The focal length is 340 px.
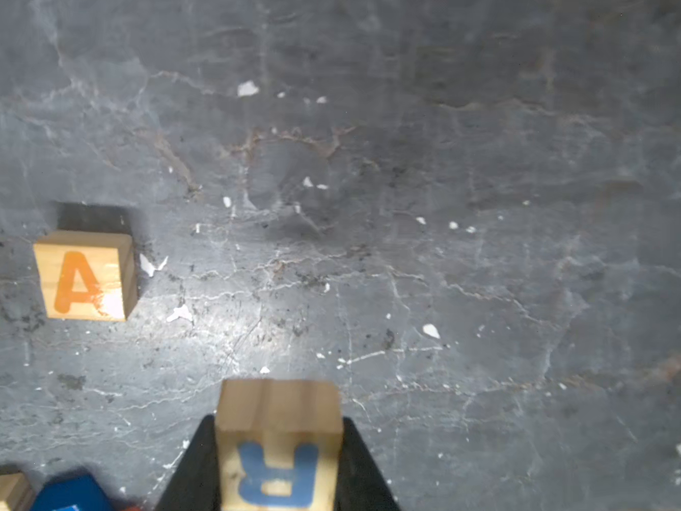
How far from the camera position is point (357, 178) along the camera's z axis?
0.431 ft

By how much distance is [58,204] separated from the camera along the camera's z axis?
0.374 feet

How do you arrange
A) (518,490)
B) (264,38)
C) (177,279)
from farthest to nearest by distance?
(518,490) > (177,279) > (264,38)

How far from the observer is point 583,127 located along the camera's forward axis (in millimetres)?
140

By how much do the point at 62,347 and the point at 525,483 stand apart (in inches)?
9.89

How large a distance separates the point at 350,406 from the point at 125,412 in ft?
0.363

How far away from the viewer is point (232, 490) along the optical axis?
0.085 m

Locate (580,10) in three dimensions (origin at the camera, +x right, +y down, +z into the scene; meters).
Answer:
(0.077, -0.075, 0.123)

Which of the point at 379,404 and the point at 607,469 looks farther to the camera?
the point at 607,469

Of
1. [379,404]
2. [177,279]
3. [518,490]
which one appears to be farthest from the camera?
[518,490]

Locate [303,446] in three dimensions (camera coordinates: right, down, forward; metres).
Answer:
(-0.009, 0.041, 0.081)

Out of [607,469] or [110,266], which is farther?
[607,469]

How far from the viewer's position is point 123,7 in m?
0.095

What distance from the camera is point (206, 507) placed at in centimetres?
6.9

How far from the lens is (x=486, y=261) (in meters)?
0.156

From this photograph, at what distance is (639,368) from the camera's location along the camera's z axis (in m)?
0.193

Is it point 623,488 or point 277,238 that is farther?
point 623,488

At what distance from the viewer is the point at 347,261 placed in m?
0.144

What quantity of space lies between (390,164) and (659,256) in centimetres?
12.3

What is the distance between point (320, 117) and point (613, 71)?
0.335ft

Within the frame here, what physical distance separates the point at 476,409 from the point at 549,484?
0.074 meters

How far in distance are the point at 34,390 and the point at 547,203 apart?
0.238m

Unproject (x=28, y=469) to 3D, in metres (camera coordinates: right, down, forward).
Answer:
(-0.164, 0.105, 0.159)
